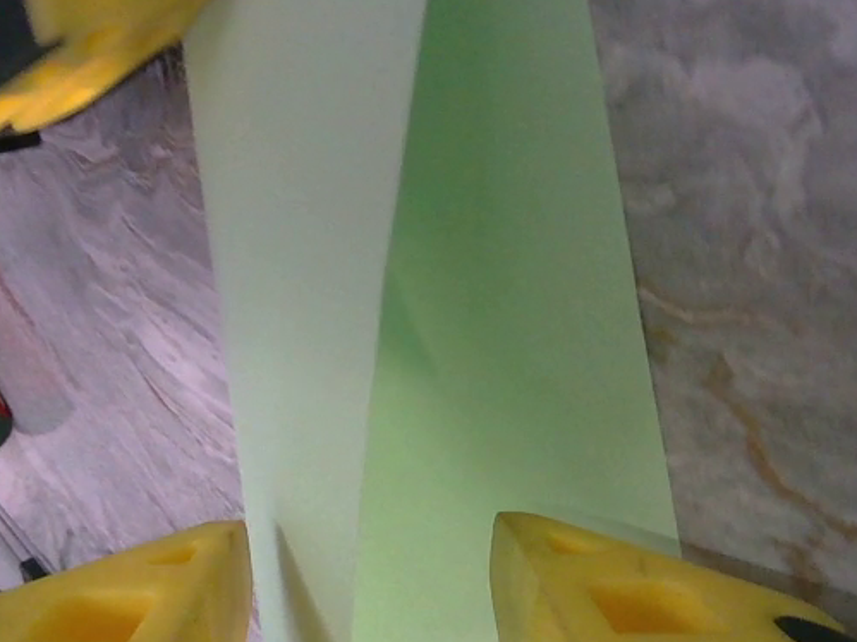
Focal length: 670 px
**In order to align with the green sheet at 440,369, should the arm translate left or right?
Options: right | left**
right

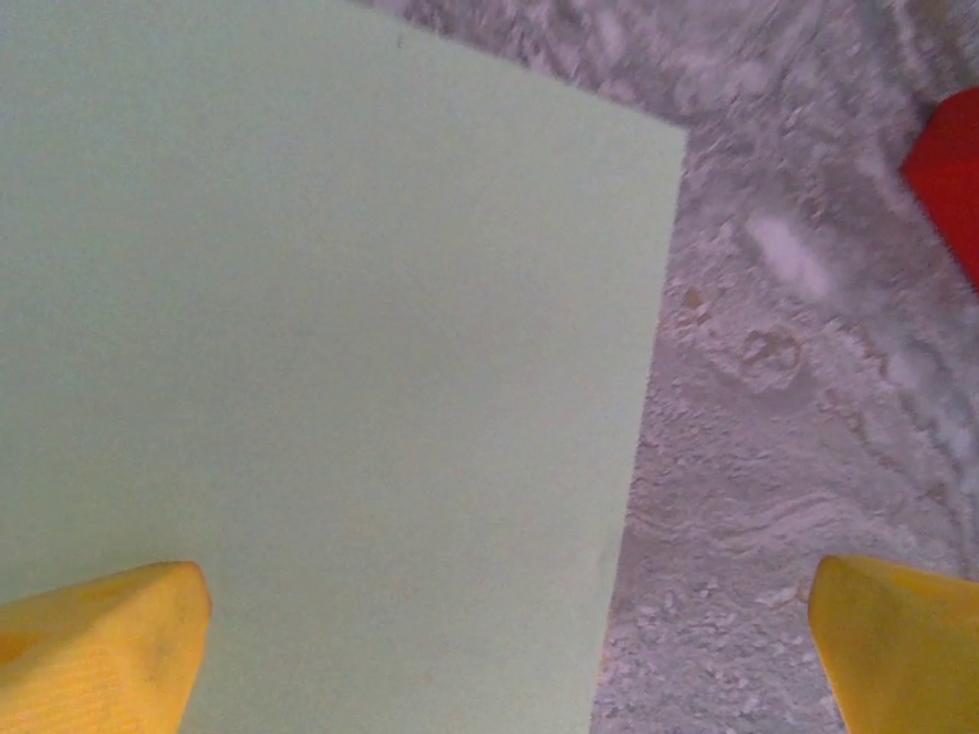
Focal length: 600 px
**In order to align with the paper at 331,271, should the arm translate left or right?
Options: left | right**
left

